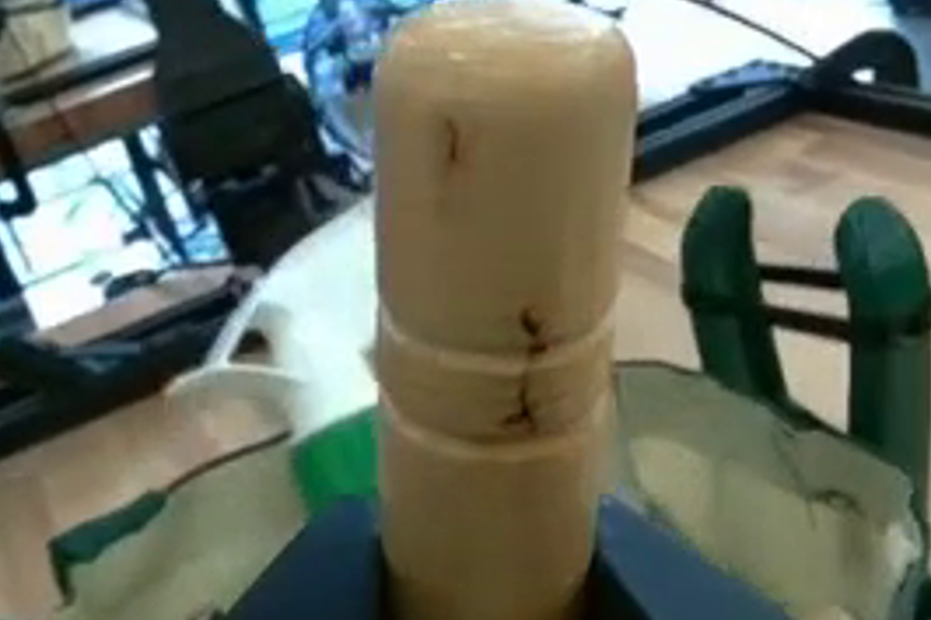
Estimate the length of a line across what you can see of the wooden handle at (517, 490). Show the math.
Physical span ~ 1.6 cm
Edge pixels: (379, 490), (596, 490)
Apparent span = 596 - 379 = 217 px
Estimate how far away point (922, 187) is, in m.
0.60
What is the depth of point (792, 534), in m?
0.23
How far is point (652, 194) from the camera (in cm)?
69.2
